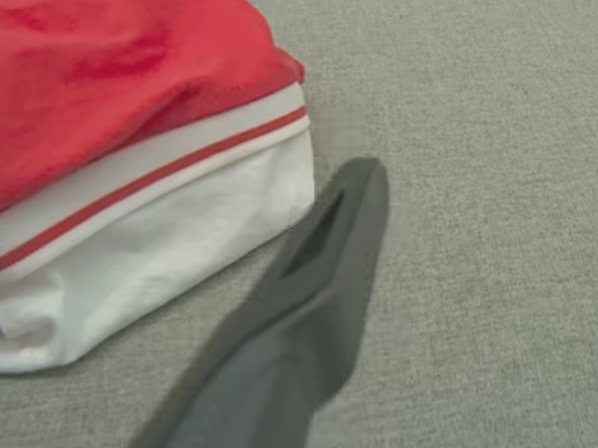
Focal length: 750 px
1. the depth at the surface at (287,177)? [centimetres] Leave out the unit.
26.5
2. camera to the surface at (236,405) longer than camera to the surface at (329,41)? Return a boolean.
false
3. Depth estimate for the surface at (576,337), please. [centimetres] Leave out the unit.
22.3
